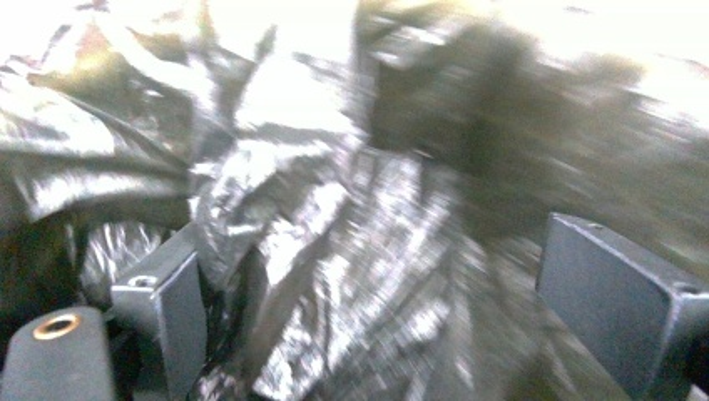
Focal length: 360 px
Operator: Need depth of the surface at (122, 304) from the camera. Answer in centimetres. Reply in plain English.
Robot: That's 6.2 cm.
